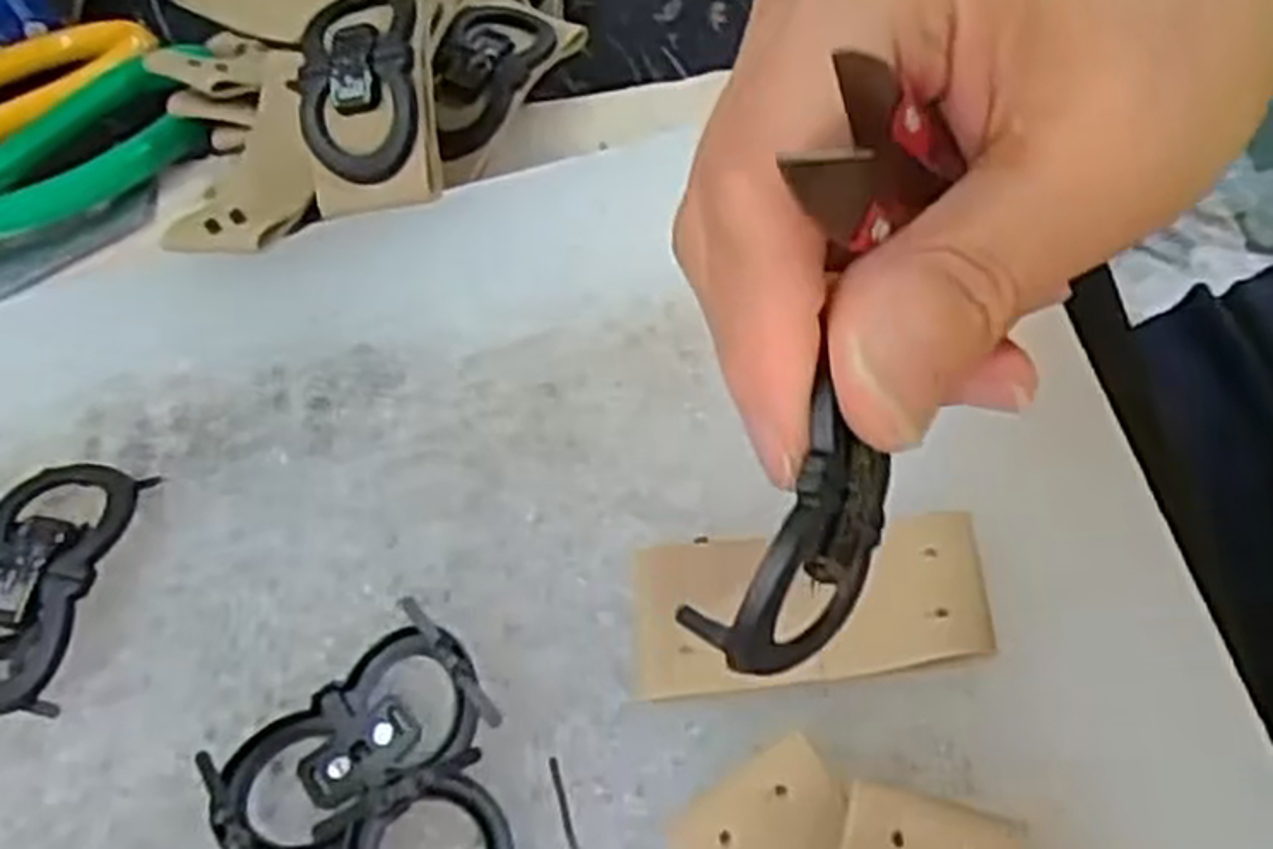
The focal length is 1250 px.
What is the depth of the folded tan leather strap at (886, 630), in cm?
22.5
